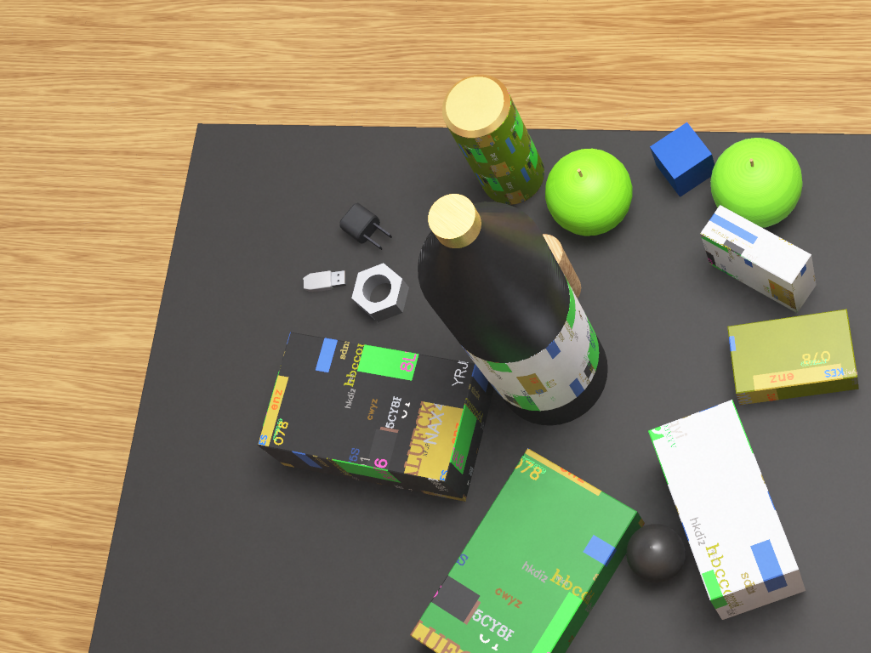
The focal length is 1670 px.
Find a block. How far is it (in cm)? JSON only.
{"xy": [683, 159], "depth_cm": 130.3}
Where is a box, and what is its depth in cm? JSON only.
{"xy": [378, 415], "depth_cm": 127.0}
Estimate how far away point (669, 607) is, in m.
1.225
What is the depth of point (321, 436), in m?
1.277
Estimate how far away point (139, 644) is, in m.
1.326
